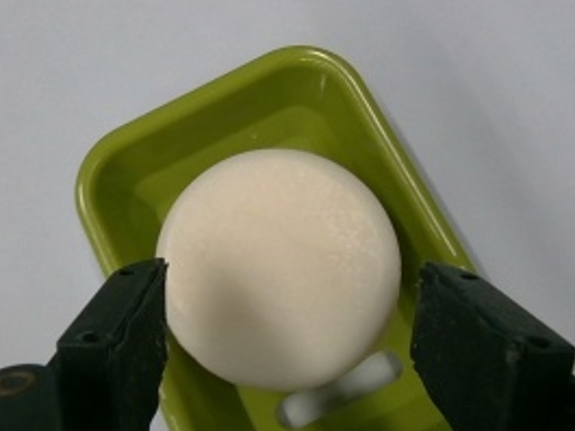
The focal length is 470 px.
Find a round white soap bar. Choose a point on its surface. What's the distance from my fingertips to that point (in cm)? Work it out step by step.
Where the fingertips would meet: at (281, 284), depth ≈ 11.2 cm
Round white soap bar: at (278, 243), depth ≈ 11.6 cm
Forward = object depth − fingertip depth = 11.6 − 11.2 = 0.4 cm
Right of the fingertips ≈ 0.0 cm
Down from the fingertips ≈ -1.0 cm
Distance = √(forward² + right² + down²) = √(0.4² + 0.0² + (-1.0)²) = 1.1 cm
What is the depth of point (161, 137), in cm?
14.4
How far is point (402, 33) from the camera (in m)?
0.175
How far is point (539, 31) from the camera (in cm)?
16.9
